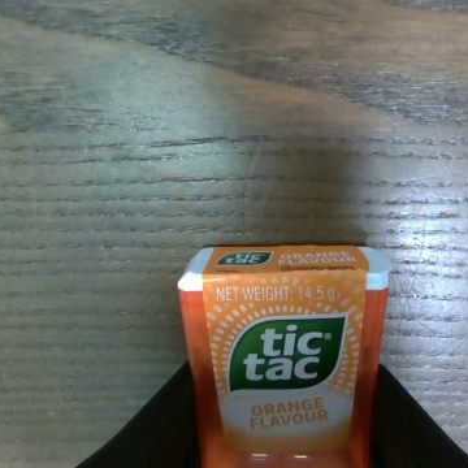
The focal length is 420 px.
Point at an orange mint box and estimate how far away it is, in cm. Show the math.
Location: (284, 303)
Edges: (189, 356), (378, 356)
Size in the image = 378 - 189 = 189 px
True size: about 3.4 cm
Distance from the camera = focal length * true size / size in the image = 420 * 3.4 / 189 = 7.6 cm
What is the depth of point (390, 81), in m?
0.08
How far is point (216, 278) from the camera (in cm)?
7.2
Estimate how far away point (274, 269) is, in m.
0.07
